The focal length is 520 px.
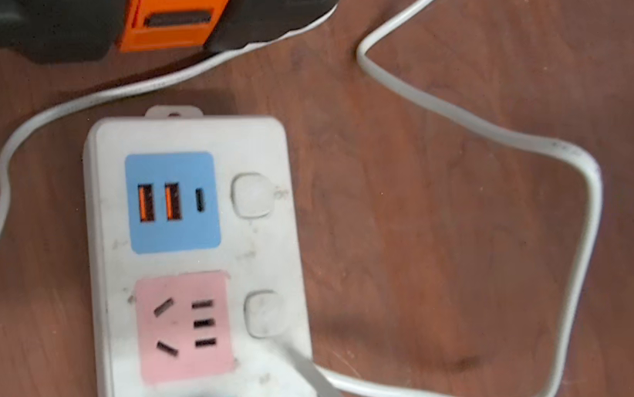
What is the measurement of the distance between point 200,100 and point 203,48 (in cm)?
2.3

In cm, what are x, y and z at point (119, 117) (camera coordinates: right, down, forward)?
(-7.2, -2.7, 17.6)

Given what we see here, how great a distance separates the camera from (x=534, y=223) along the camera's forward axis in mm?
293

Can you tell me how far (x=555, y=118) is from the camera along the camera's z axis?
12.19 inches

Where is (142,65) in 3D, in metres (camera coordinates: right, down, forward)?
(-0.073, -0.052, 0.203)

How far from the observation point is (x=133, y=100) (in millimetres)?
200

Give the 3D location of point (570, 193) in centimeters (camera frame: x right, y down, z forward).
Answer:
(12.2, -0.3, 30.7)

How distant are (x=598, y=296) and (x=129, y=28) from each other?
0.862 feet

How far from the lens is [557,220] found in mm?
300

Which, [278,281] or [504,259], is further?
[504,259]

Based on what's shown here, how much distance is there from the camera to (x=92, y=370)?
18.1cm

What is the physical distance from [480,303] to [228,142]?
0.146m

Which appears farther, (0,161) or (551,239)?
(551,239)

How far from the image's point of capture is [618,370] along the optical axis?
1.003 ft

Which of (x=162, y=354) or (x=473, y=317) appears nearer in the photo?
(x=162, y=354)

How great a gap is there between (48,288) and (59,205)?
1.17 inches

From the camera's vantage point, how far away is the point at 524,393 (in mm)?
276

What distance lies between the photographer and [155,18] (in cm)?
16.7

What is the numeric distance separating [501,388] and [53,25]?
243 mm

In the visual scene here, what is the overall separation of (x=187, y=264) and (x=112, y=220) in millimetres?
31

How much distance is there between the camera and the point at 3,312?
16.7cm
